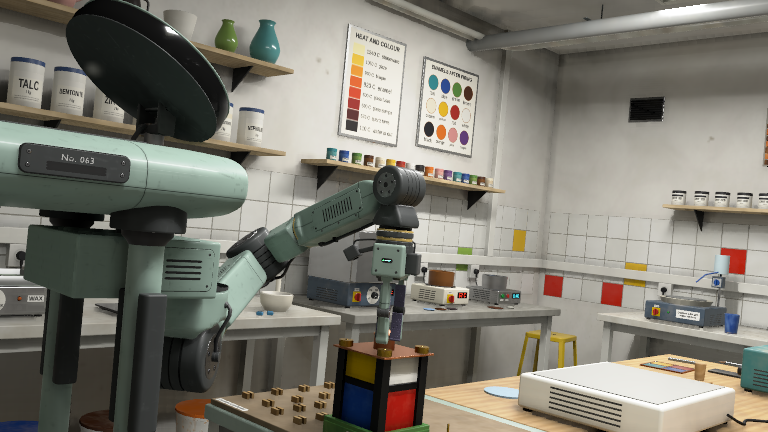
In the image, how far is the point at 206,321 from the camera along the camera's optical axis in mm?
1059

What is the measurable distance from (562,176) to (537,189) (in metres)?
0.205

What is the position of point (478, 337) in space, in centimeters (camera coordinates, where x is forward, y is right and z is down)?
(469.8, 60.8, 78.2)

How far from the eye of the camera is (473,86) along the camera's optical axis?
4606 mm

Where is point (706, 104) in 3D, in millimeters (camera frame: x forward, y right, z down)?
(4561, 2016, -697)

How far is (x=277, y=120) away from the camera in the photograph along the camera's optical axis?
3548mm

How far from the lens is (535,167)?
5.186m

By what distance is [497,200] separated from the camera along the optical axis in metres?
4.823

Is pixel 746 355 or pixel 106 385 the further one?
pixel 106 385

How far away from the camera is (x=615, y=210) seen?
493.0cm

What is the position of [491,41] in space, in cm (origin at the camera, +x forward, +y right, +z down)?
(442.5, 65.2, -105.8)

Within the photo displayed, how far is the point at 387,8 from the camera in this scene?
4040 mm

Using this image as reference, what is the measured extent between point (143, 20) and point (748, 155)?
4.238 meters

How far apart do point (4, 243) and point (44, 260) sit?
6.398ft

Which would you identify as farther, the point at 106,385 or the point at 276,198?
the point at 276,198

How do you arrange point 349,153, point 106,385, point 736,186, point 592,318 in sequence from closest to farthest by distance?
1. point 106,385
2. point 349,153
3. point 736,186
4. point 592,318

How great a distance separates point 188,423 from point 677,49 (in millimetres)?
3765

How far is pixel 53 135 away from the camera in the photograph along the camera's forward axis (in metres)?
0.803

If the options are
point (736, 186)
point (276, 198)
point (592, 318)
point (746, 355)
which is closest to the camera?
point (746, 355)

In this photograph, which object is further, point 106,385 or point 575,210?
point 575,210

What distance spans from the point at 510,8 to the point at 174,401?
289.4cm

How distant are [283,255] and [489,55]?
3629mm

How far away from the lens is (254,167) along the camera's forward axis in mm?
3468
